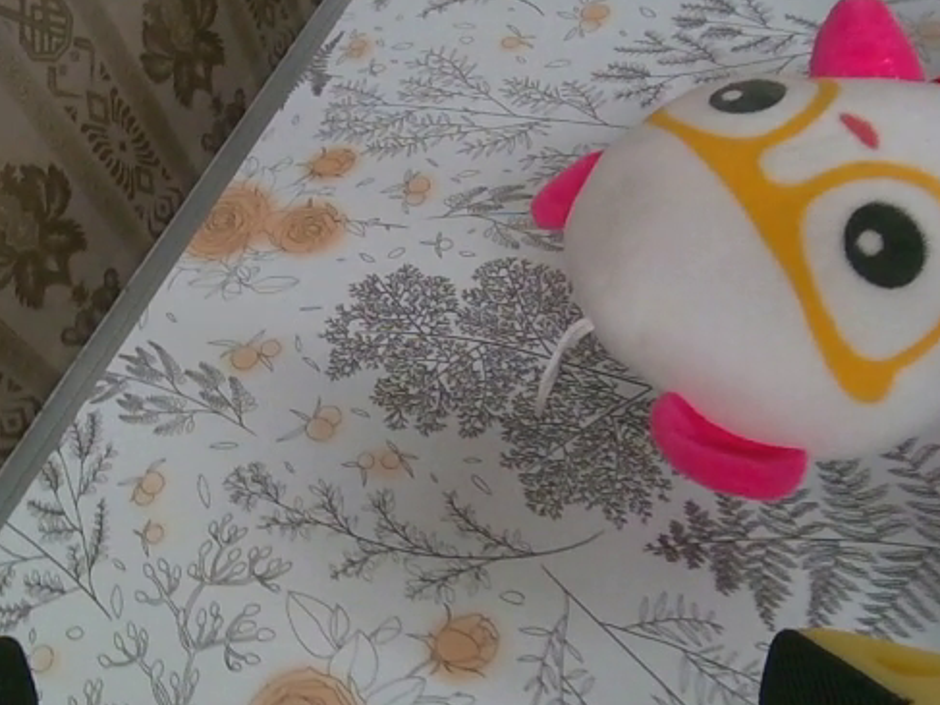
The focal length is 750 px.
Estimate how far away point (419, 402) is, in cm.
27.4
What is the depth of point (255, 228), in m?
0.34
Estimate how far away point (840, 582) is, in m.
0.22
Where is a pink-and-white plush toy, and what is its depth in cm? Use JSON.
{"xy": [780, 242], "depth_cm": 18.1}
